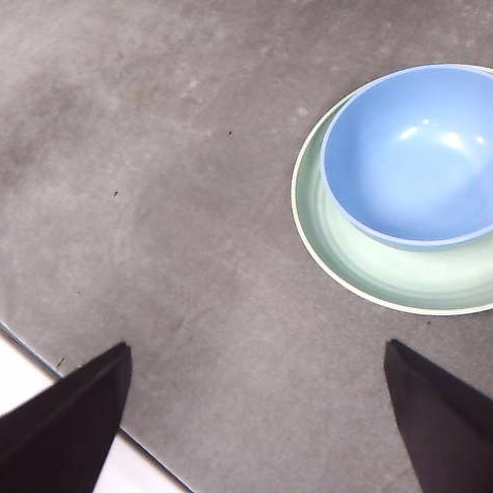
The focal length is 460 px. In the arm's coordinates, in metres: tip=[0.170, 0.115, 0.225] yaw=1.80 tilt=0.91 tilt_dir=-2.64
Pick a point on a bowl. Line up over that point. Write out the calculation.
Bowl: pixel (432, 154)
Going straight down, the gripper lands at: (362, 438)
Gap right in the image ≈ 0.074 m
Gap up in the image ≈ 0.200 m
Image right, in the arm's axes = (cos(yaw), sin(yaw)) = (cos(1.80), sin(1.80)) = (-0.227, 0.974)
Image up, in the arm's axes = (-sin(yaw), cos(yaw)) = (-0.974, -0.227)
Move = gap right · image right + gap up · image up = 0.074 · (-0.227, 0.974) + 0.200 · (-0.974, -0.227) = (-0.212, 0.027) m
Target = tip + move = (0.170, 0.115) + (-0.212, 0.027) = (-0.042, 0.142) m
Distance to move = √((-0.212)² + 0.027²) = 0.214 m
Lined up already (within 0.02 m)? 0.214 ≥ 0.02, so no
